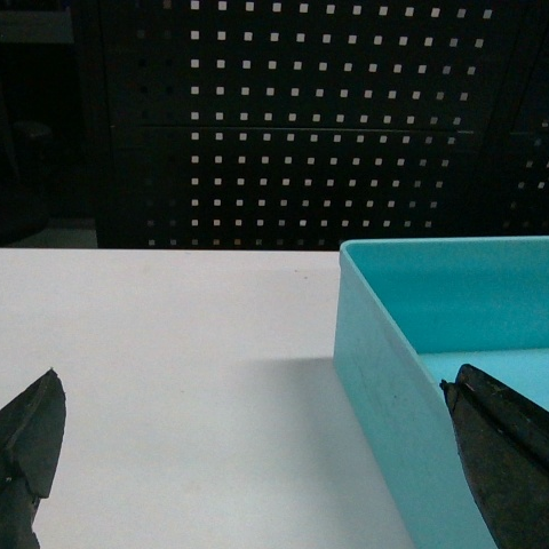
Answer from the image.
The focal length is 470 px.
Depth to the turquoise box, please.
roughly 25.4 cm
How far to the side of the end effector does the turquoise box lie?
right by 8.7 cm
